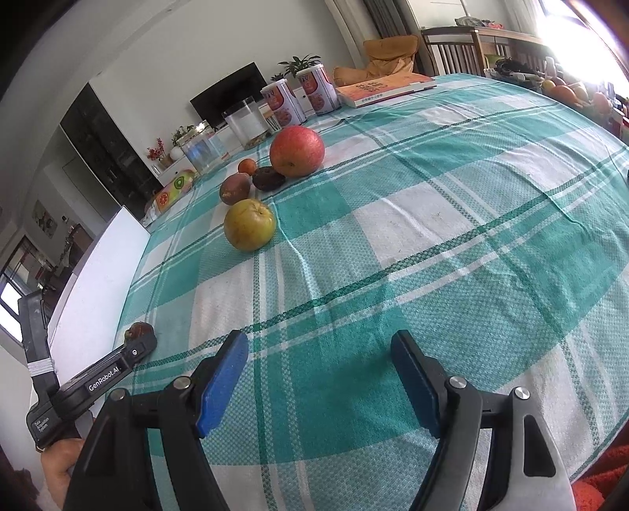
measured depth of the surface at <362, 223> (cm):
19.3
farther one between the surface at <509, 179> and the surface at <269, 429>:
surface at <509, 179>
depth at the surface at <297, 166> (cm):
26.3
